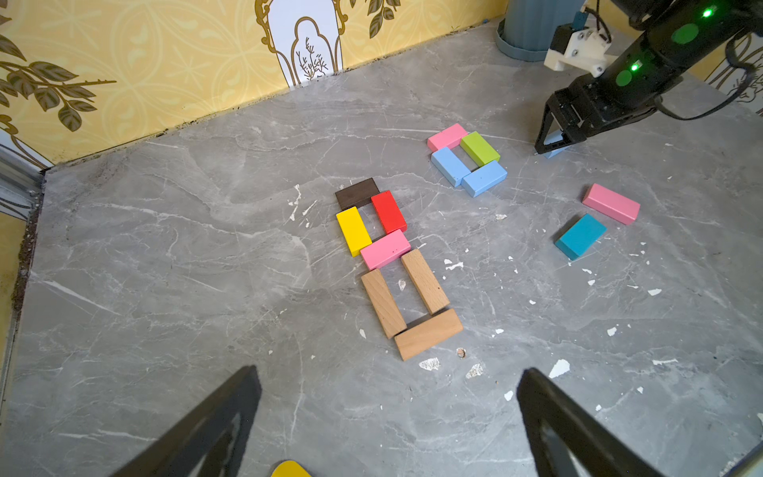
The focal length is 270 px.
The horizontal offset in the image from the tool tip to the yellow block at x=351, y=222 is 1.7 inches to the left.
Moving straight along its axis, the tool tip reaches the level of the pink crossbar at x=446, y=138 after 14.8 inches.
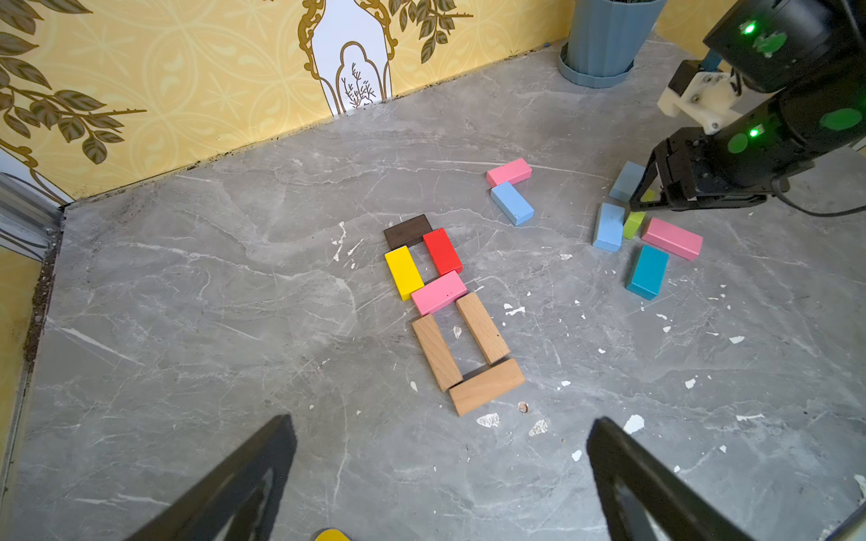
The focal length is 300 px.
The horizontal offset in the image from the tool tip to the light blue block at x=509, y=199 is 4.0 inches to the right.
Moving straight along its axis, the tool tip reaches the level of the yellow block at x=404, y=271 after 10.2 inches.
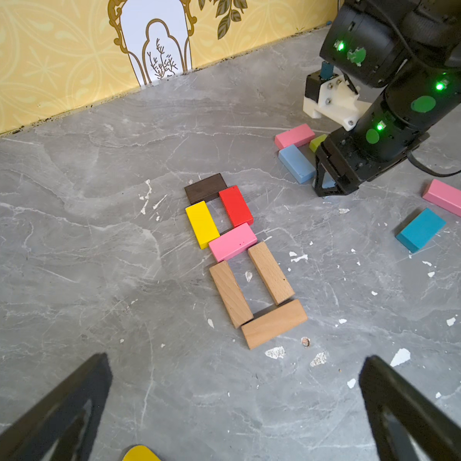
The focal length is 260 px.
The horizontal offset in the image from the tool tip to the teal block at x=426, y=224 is 10.2 inches to the right.
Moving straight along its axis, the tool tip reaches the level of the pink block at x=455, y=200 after 10.5 inches.
